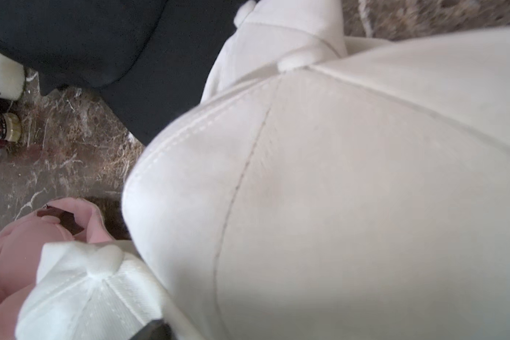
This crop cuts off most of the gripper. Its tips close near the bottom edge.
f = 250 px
Give me the fingertip distance to the brim @ (158, 90). (in cm) Round it. -> 18
Give me the fingertip distance to the black baseball cap @ (124, 34). (in cm) Round it. -> 21
